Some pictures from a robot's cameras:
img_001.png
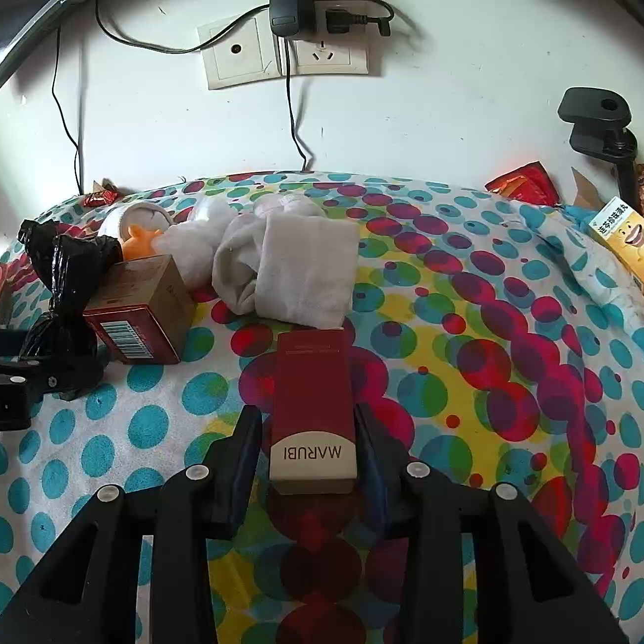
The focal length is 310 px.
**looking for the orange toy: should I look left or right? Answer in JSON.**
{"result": "left"}

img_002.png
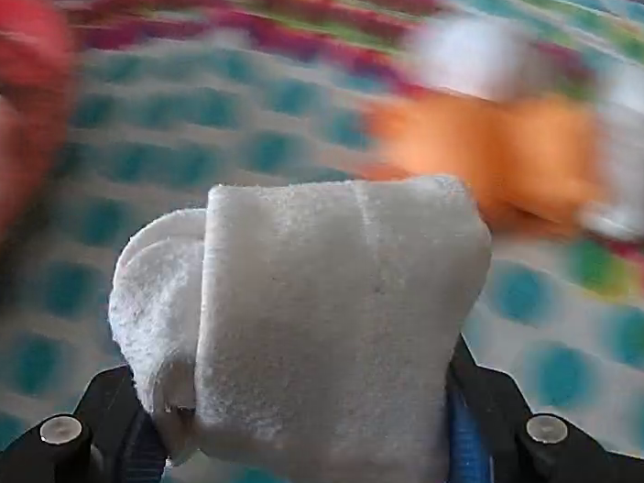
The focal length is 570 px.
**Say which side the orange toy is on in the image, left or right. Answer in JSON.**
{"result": "right"}

